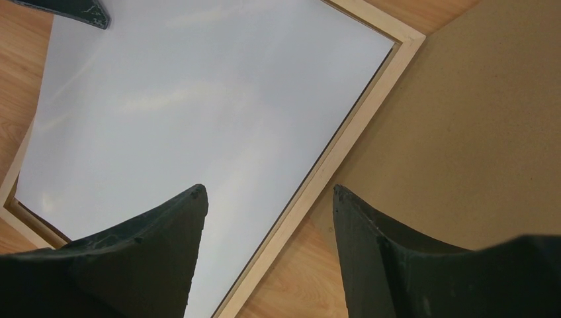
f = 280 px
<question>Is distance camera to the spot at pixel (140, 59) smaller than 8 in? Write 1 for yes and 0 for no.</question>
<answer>0</answer>
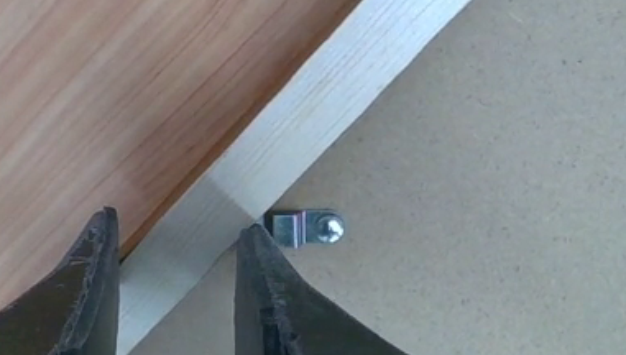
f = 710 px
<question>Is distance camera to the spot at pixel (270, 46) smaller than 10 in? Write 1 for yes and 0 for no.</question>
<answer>1</answer>
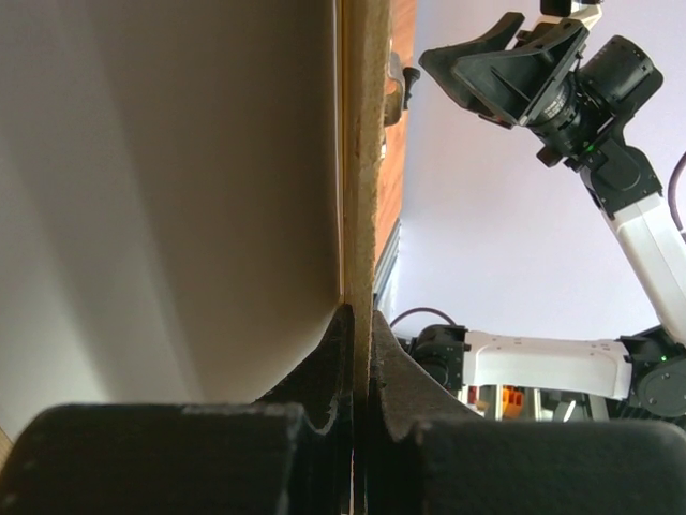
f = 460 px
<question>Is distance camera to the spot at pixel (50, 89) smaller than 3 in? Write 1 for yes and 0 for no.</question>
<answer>0</answer>
